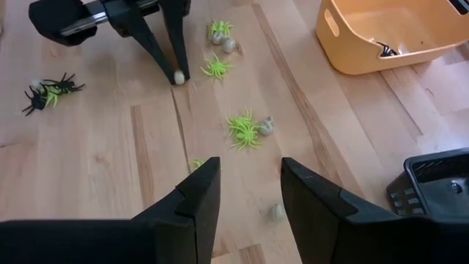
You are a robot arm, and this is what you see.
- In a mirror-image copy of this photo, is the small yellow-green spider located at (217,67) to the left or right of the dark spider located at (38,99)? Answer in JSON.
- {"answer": "left"}
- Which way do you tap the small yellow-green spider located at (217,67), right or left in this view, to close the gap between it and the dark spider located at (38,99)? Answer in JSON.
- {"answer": "left"}
